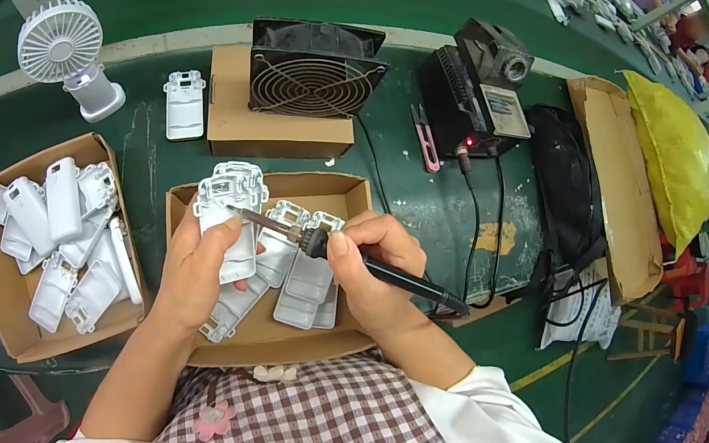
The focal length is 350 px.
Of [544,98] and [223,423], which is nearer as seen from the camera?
[223,423]

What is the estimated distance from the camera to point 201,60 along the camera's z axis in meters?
0.393

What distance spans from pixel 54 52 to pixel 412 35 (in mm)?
508

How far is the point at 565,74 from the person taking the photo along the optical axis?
0.673 meters

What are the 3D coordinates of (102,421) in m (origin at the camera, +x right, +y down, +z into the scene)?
(-0.234, 0.194, 0.230)

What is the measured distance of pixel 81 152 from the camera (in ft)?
0.969

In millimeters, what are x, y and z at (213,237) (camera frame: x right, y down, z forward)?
(-106, 12, 249)

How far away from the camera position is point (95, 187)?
0.993 ft

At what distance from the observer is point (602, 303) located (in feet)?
4.601

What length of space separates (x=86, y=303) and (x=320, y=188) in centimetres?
30.2

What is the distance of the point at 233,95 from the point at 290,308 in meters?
0.249

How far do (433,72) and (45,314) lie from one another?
0.615 meters

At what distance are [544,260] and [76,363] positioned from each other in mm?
718

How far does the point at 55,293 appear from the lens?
291mm

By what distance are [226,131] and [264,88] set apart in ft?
0.231

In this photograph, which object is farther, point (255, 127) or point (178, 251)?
point (255, 127)

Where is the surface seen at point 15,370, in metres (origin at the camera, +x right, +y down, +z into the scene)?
(-0.432, 0.194, 0.261)

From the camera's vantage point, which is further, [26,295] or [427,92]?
[427,92]

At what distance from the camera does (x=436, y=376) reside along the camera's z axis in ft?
1.157

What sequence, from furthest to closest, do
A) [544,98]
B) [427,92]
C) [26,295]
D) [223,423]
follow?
[544,98] > [427,92] > [26,295] > [223,423]

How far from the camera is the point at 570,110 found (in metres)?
0.644

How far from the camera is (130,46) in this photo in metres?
0.367

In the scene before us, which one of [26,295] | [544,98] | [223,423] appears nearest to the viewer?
[223,423]
